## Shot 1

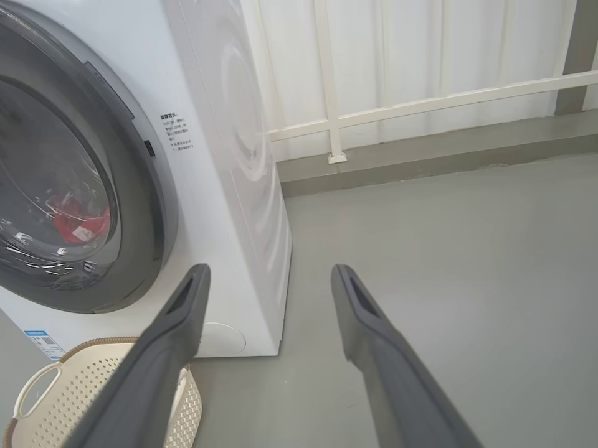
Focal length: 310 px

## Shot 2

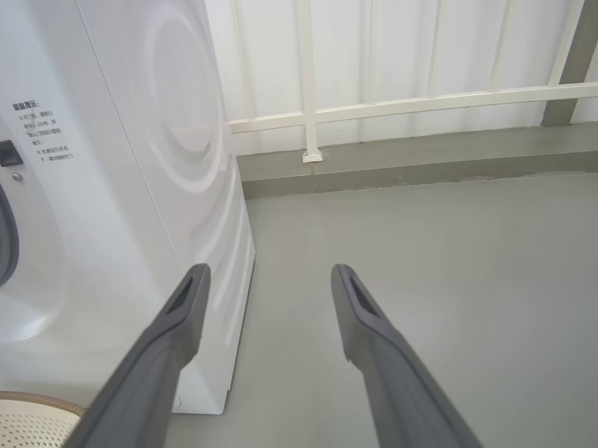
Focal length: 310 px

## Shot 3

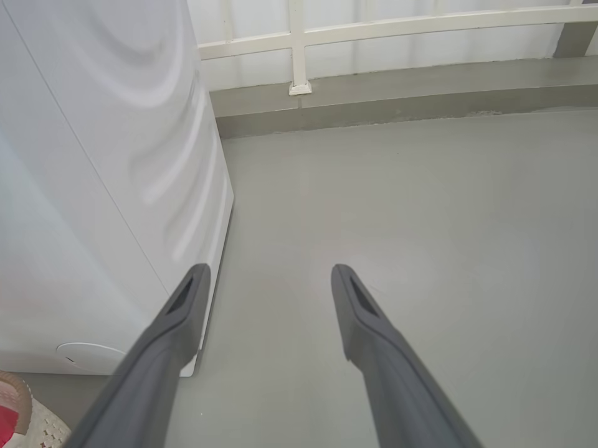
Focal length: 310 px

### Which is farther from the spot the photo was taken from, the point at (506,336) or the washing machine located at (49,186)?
Farther: the point at (506,336)

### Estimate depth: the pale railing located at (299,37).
The depth is 0.984 meters.

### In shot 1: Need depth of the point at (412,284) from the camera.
It's 0.769 meters away.

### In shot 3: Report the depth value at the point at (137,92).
Roughly 0.316 meters from the viewpoint.

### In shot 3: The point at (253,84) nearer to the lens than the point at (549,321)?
no

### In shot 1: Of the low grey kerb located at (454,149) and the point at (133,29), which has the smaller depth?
That would be the point at (133,29).

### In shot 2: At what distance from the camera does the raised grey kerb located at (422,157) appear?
The camera is 1.143 meters from the raised grey kerb located at (422,157).

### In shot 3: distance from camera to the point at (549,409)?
0.402 meters or so.

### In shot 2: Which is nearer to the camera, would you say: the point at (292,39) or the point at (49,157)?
The point at (49,157) is nearer the lens.

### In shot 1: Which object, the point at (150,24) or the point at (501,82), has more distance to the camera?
The point at (501,82) is farther.

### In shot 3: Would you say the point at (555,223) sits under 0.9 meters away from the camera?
yes

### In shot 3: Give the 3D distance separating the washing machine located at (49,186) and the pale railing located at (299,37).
Roughly 0.976 meters in a straight line.

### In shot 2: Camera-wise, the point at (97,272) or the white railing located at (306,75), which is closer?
The point at (97,272), by the look of it.

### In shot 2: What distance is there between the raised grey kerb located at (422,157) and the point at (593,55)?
About 0.633 meters apart.

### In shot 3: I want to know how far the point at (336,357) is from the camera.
It's roughly 0.463 meters from the lens.

